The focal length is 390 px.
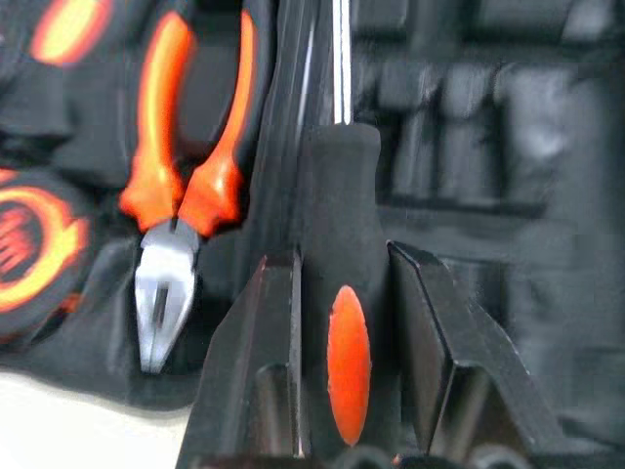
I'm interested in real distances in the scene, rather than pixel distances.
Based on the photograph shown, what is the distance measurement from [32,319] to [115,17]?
0.130 m

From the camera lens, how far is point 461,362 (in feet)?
0.184

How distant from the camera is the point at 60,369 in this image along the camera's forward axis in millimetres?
134

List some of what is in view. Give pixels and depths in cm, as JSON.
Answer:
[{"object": "black-and-orange screwdriver", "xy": [344, 323], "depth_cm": 7.5}]

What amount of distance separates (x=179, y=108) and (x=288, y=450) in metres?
0.142

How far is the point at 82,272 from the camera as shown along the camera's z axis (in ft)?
0.466

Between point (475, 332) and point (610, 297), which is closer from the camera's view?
point (475, 332)

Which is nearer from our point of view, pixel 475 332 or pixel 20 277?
pixel 475 332

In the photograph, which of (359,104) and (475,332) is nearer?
(475,332)

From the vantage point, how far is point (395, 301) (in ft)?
0.268

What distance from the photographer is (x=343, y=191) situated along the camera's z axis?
0.283 ft

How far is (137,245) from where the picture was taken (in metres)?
0.144

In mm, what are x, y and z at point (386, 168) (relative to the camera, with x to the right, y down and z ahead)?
(28, -25, 145)

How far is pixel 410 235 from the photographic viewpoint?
0.138m

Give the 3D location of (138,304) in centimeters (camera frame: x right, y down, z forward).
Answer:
(-6.3, 2.5, 13.8)

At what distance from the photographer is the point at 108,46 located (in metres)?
0.164

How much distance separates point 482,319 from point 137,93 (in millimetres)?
157

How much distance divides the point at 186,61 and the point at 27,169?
0.079 m
